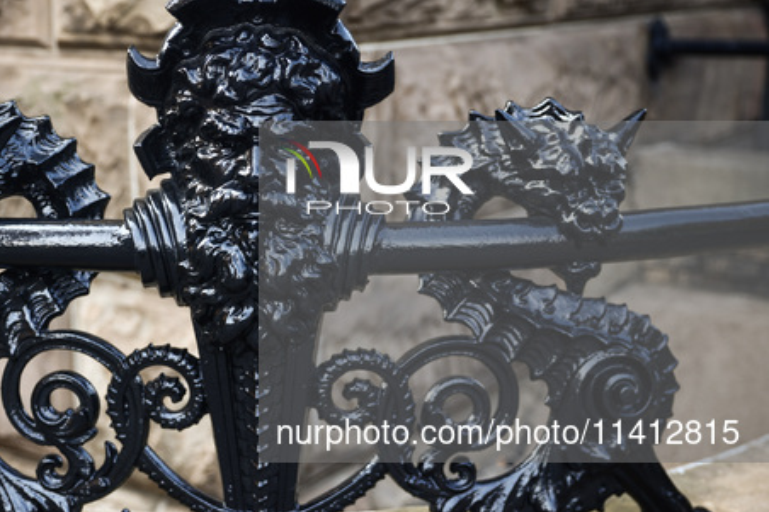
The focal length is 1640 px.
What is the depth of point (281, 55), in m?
1.235
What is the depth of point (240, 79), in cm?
122.8
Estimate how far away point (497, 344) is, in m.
1.306
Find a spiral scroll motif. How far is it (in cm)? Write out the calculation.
Location: (75, 417)
Endpoints: (38, 339), (109, 490)
Apparent size = sqrt((109 - 38)^2 + (490 - 339)^2) = 167 px
Real size ≈ 13.5 cm
Distance = focal length * real size / apparent size = 1640 * 13.5 / 167 = 132.6 cm
